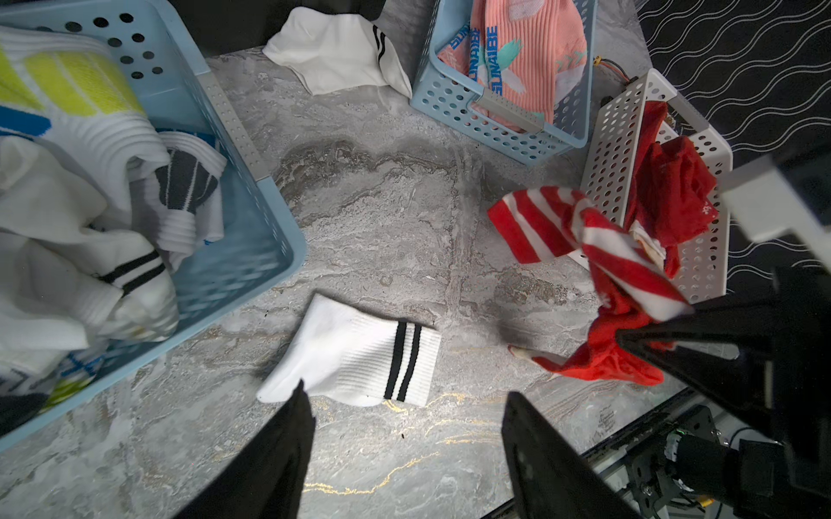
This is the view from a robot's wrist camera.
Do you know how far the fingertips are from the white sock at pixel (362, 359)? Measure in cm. ~19.5 cm
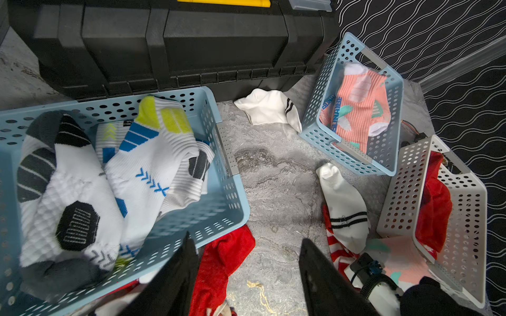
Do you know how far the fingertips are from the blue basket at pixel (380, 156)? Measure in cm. ~44.7 cm
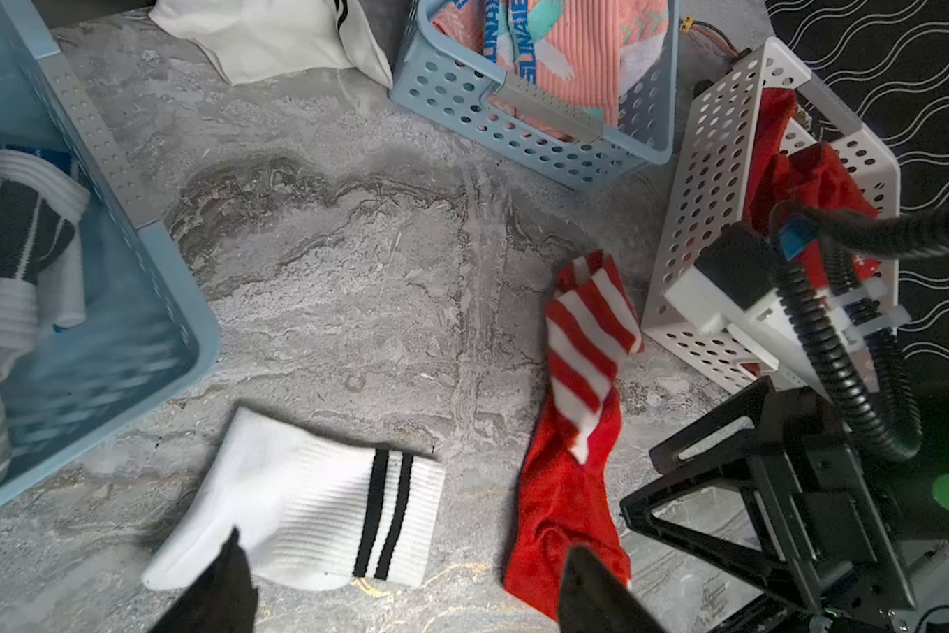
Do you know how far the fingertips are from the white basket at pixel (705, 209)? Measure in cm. ~42.1 cm
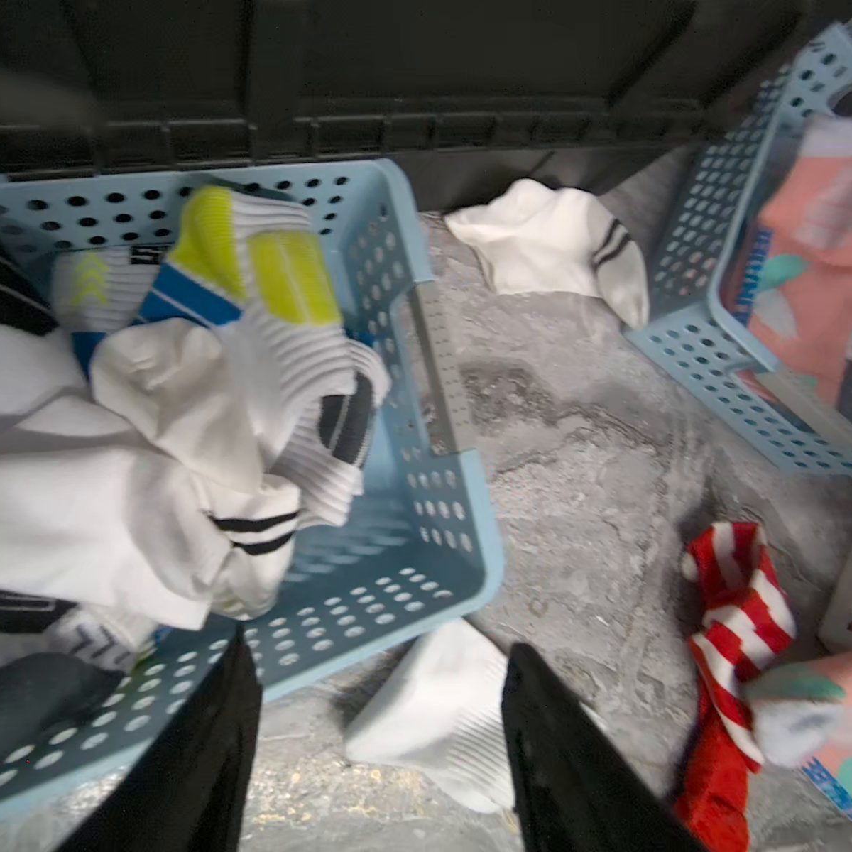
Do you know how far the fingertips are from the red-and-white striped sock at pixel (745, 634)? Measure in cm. ~33.7 cm
